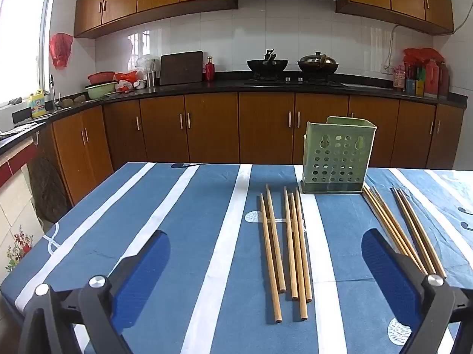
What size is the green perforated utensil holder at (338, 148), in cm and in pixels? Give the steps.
Physical size ~ 15.7 cm
Edge pixels: (336, 193), (341, 117)
Apparent size = sqrt((341 - 336)**2 + (193 - 117)**2) = 76 px
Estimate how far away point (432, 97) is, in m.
1.578
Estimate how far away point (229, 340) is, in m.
0.181
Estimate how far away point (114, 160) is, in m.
1.707
